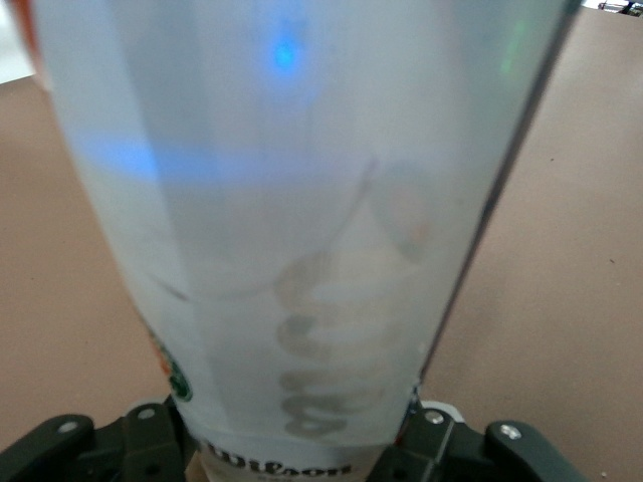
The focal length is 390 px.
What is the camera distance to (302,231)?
0.217 feet

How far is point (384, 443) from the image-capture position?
0.353 feet

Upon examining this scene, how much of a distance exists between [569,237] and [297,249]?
0.301 metres

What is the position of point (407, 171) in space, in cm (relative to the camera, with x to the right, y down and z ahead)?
(1.4, -1.3, 6.6)

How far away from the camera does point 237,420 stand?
91mm

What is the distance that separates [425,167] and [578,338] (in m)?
0.223

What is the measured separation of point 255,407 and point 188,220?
0.153 feet

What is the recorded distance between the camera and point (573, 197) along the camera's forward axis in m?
0.337

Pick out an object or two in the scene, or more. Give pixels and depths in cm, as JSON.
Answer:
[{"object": "can", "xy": [302, 231], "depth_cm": 6.6}]

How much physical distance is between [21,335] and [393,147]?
0.228 meters

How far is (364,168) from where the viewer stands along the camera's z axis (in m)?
0.063

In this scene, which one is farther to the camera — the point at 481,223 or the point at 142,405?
the point at 481,223

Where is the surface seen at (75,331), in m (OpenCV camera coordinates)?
(-0.133, 0.046, 0.206)

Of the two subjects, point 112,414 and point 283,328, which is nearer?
point 283,328

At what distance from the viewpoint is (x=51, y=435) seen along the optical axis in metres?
0.101

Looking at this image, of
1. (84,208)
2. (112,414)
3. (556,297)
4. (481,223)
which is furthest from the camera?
(481,223)

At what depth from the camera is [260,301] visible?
0.236 feet

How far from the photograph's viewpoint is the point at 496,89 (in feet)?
0.261
